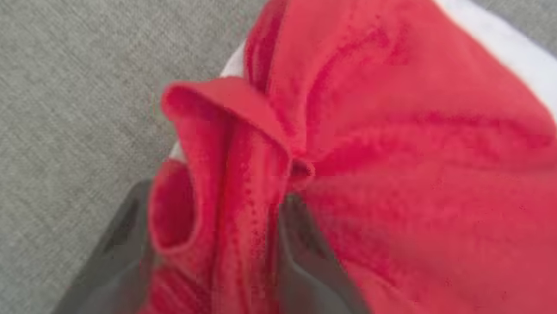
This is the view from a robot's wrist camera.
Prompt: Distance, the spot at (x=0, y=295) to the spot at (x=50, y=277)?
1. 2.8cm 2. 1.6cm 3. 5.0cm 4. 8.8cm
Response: 2

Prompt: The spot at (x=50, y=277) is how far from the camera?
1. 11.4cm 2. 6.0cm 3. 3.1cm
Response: 1

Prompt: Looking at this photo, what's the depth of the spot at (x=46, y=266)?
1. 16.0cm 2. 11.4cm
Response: 2

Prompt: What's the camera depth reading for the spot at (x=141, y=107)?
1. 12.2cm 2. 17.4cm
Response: 1

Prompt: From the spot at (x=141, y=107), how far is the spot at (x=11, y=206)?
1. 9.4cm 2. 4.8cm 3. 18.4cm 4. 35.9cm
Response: 2

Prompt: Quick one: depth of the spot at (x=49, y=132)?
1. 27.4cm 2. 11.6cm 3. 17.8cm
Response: 2

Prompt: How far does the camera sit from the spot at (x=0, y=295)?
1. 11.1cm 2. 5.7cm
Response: 1

